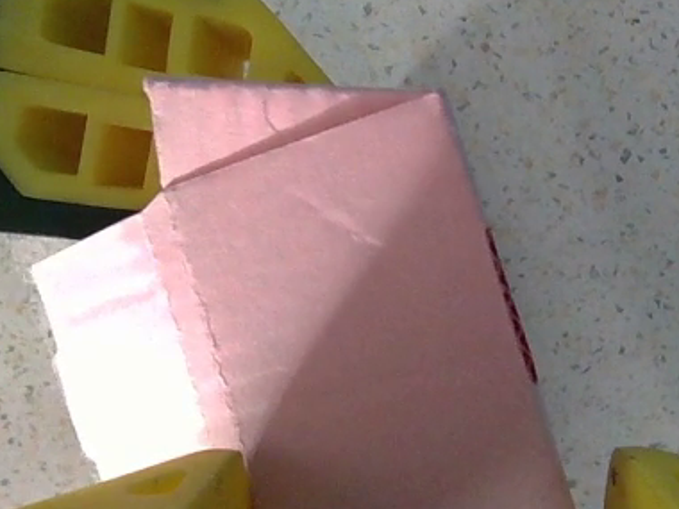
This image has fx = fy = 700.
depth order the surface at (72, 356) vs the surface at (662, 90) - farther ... The surface at (662, 90).
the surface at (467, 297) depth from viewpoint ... 8.4 cm.
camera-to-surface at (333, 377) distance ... 8.8 cm.
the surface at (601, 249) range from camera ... 22.6 cm.
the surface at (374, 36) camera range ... 22.9 cm.
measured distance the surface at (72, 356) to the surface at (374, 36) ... 15.3 cm.
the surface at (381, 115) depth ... 8.7 cm.
